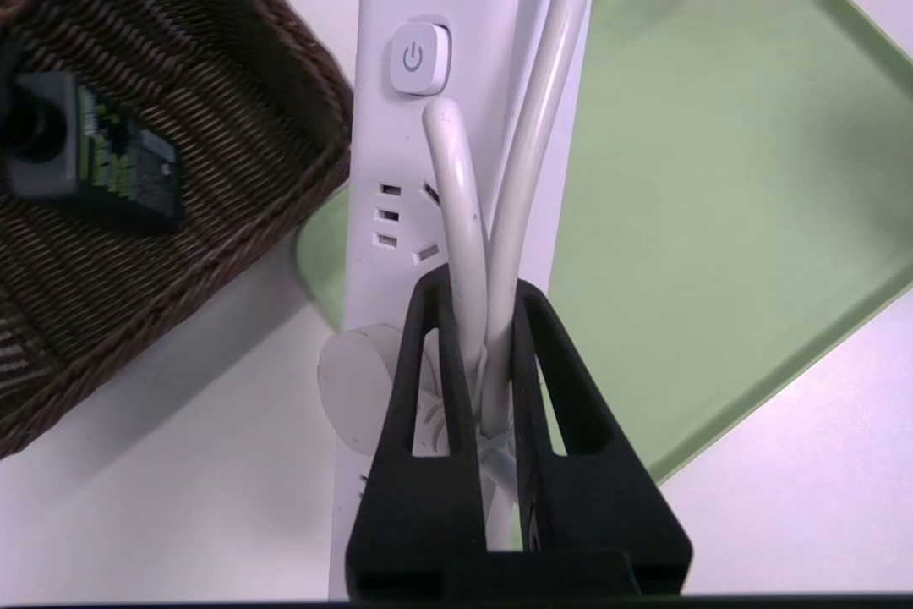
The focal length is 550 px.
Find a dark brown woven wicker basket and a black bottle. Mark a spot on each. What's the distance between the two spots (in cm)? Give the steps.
Dark brown woven wicker basket: at (41, 297), depth ≈ 37.5 cm
Black bottle: at (90, 163), depth ≈ 27.8 cm
Difference in the image plane ≈ 11.7 cm
Depth difference = 37.5 - 27.8 = 9.7 cm
Distance = sqrt(difference in the image plane^2 + depth difference^2) = sqrt(11.7^2 + 9.7^2) = 15.2 cm
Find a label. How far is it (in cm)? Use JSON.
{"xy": [128, 159], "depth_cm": 31.0}
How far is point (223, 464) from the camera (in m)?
0.366
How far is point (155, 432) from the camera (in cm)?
37.3
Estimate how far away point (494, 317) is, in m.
0.144
